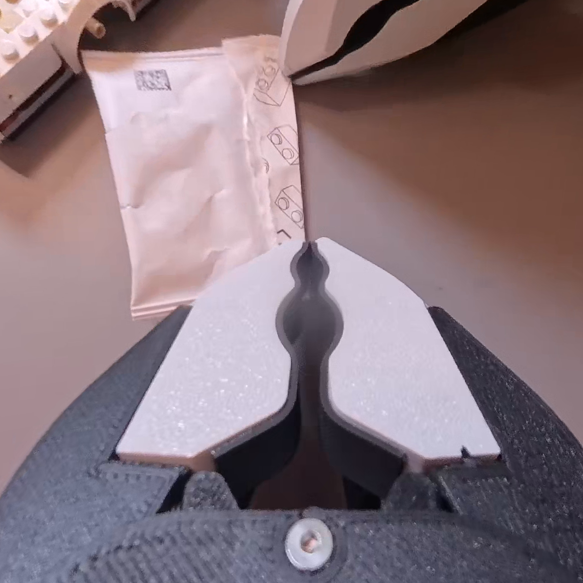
> Let me know whether the white paper bag at 186,186 is farther from the camera than 20 centimeters.
no
> Does point 46,2 or point 540,30 sit farther from the camera?
point 540,30
> Please report the distance between the lens and point 152,134. Give it in cm.
14.7 centimeters
> Quick one: how much further out is point 180,203 than point 360,455, in cm?
7.6 centimeters
> Q: distance between the white paper bag at 186,186 and point 46,2, in cm?
6.8 centimeters
> Which one is more distant from the lens: point 443,419 or point 90,174?
point 90,174
> How long would a straight line from point 360,455 to point 540,30 be, in cm?
20.9 centimeters
